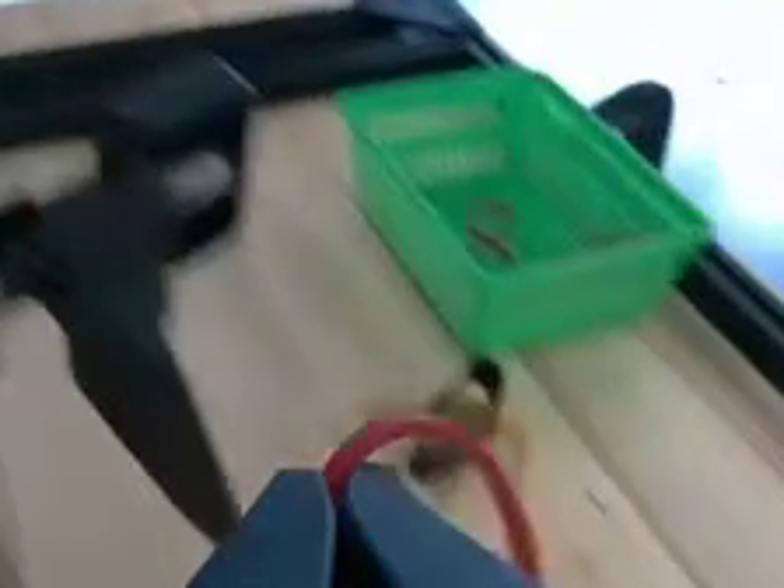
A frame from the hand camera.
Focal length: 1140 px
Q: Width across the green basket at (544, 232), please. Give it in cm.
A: 16.0
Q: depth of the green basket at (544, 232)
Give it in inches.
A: 21.9
